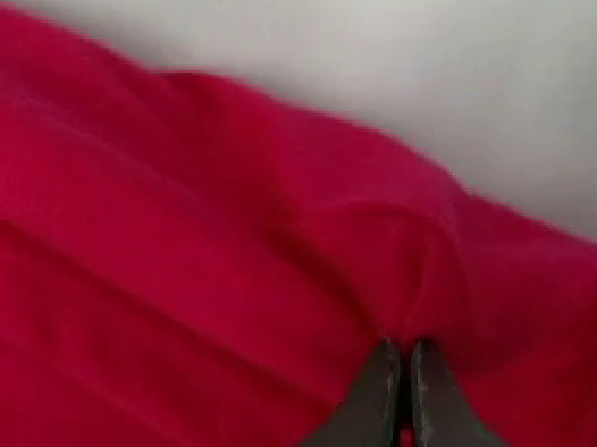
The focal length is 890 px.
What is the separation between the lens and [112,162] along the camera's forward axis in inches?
7.43

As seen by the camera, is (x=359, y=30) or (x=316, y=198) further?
(x=359, y=30)

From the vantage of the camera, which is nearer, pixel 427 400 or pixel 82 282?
pixel 427 400

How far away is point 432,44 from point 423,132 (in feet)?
0.067

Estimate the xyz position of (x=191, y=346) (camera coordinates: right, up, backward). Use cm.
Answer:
(-2.2, -2.6, -19.6)

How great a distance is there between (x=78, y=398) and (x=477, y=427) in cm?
11.8

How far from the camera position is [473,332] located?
0.559ft

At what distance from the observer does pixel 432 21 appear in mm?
202

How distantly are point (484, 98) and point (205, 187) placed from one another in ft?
0.215

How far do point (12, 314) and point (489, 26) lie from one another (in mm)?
123

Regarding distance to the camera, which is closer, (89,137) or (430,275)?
(430,275)

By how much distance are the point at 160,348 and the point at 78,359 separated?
0.058 ft

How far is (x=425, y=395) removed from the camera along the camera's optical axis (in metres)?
0.115

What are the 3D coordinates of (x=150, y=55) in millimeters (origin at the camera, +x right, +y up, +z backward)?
(-32, 37, -205)

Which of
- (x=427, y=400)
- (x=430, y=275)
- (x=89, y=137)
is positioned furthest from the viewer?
(x=89, y=137)

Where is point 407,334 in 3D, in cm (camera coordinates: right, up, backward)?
(2.1, -2.1, -17.0)

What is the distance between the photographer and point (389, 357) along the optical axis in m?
0.139

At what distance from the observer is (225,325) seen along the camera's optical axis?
0.191m

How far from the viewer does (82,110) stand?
196mm

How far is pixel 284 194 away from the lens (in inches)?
7.33

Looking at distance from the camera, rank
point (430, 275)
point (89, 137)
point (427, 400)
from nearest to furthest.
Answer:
point (427, 400), point (430, 275), point (89, 137)

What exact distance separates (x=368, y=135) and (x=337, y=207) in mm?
24

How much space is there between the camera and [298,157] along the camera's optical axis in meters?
0.187
